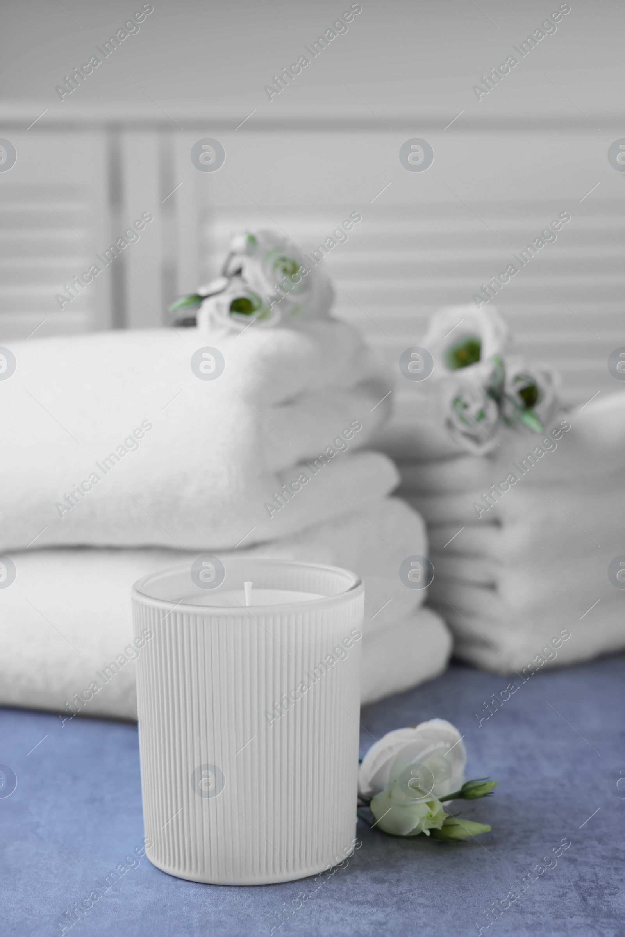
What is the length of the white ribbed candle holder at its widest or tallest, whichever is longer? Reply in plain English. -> The maximum extent of the white ribbed candle holder is roughly 0.106 m.
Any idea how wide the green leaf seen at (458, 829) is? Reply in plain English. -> The estimated width of the green leaf seen at (458, 829) is 0.009 m.
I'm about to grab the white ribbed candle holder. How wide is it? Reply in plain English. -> The real-world width of the white ribbed candle holder is close to 0.071 m.
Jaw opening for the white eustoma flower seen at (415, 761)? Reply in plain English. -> The white eustoma flower seen at (415, 761) has a width of 0.040 m.
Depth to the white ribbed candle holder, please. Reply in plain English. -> The picture puts the white ribbed candle holder at a depth of 0.437 m.
